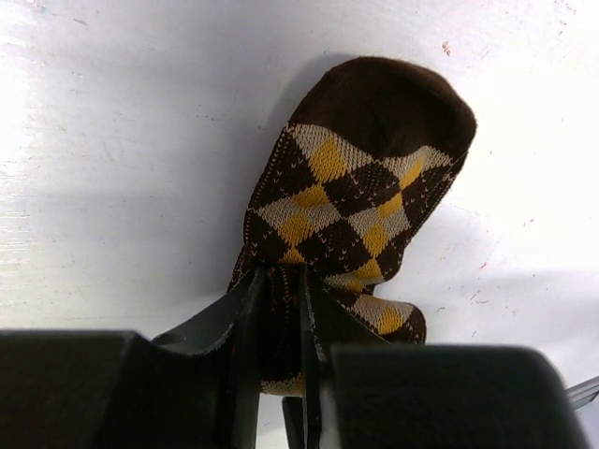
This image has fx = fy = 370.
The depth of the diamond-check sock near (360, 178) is 5 inches.
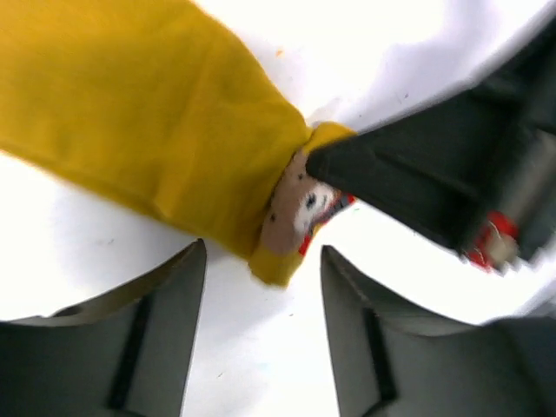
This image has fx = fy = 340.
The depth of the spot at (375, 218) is 9 inches.
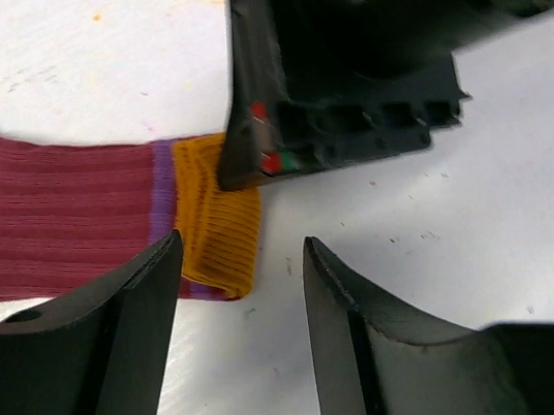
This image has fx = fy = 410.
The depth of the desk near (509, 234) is 9 inches.
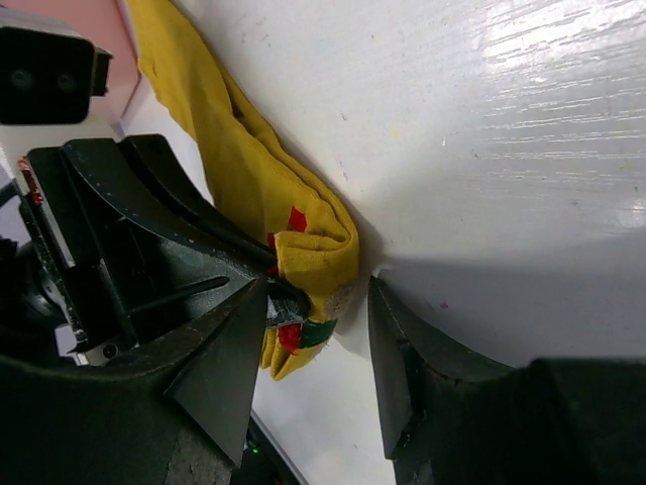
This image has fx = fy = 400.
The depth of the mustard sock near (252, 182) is 7 inches.
